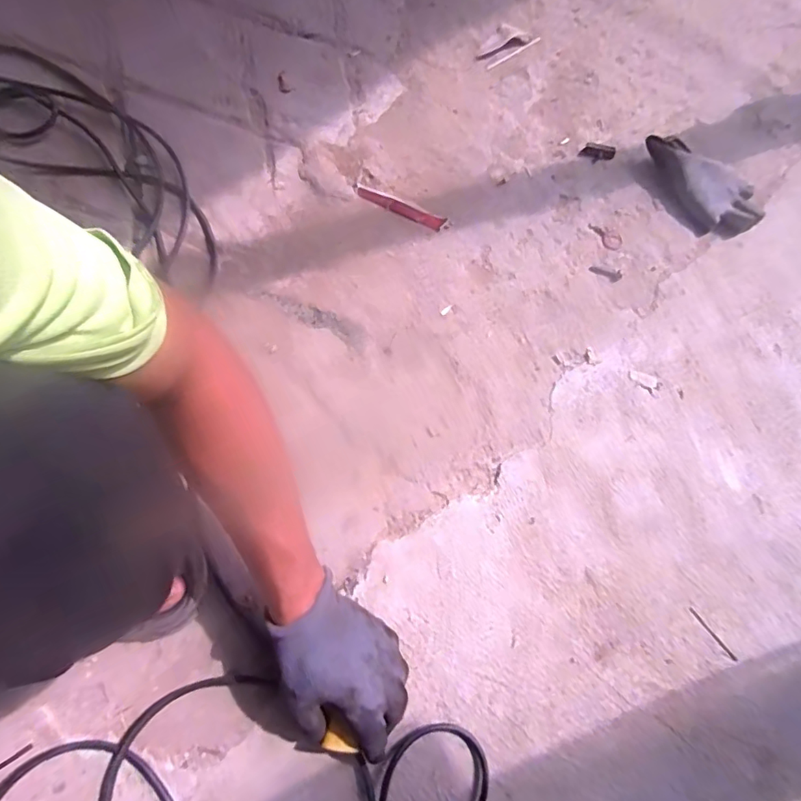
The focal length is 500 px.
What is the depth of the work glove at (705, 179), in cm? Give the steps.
Endpoints: (652, 135), (748, 230)
True span ~ 18.3 cm
Apparent span = sqrt((748 - 652)**2 + (230 - 135)**2) = 135 px
Depth = focal length * true span / apparent span = 500 * 18.3 / 135 = 67.8 cm
